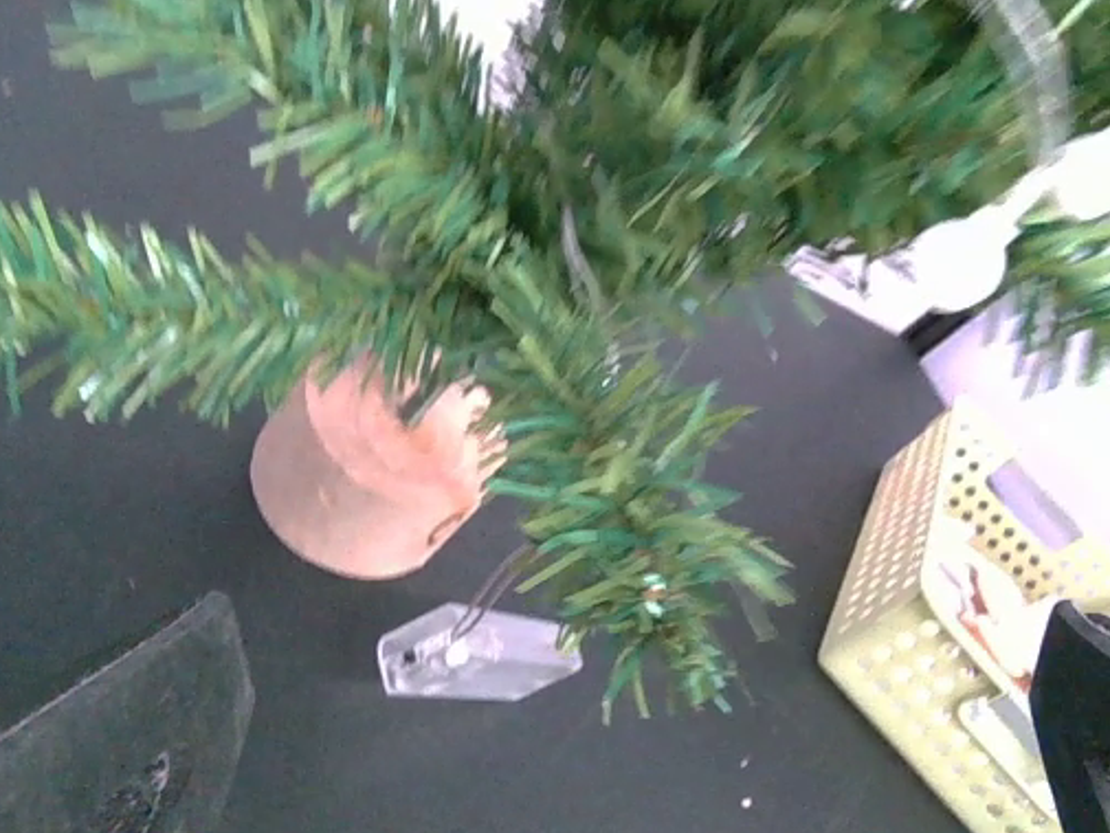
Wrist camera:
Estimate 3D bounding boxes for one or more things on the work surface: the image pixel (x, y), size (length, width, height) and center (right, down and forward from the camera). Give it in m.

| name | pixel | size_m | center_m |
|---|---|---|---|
| clear plastic object | [504, 656] | [0.071, 0.019, 0.039] | [-0.029, 0.087, 0.310] |

